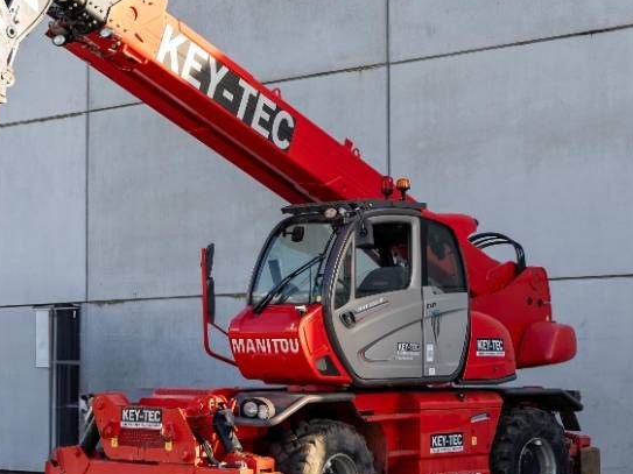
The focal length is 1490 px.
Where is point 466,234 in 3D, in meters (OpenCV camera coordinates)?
(1.43, -0.02, 14.28)

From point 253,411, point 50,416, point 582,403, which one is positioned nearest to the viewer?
point 253,411

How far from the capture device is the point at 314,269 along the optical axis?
13055mm

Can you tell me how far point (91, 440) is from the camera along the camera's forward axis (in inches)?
512

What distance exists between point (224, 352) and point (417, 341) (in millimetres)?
6844

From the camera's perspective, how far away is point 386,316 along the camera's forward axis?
43.1ft

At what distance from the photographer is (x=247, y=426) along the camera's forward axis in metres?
12.3

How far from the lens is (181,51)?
12.6 metres

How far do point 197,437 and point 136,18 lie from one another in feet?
11.5

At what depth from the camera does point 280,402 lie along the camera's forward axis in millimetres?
12223

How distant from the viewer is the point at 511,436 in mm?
14301

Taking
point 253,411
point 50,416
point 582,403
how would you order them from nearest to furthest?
1. point 253,411
2. point 582,403
3. point 50,416

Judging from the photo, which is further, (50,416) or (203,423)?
(50,416)

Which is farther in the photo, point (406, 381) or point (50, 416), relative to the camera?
point (50, 416)

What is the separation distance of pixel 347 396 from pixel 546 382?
5501mm

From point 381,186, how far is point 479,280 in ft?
4.35

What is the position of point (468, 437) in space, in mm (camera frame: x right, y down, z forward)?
(1412, 1872, 13917)

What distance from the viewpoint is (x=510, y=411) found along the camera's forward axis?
1470 centimetres

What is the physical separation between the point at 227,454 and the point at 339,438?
3.20 ft

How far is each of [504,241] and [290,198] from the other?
2.25 m

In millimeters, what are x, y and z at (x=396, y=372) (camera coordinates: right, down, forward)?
(711, 1197, 13183)

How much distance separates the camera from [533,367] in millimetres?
15849
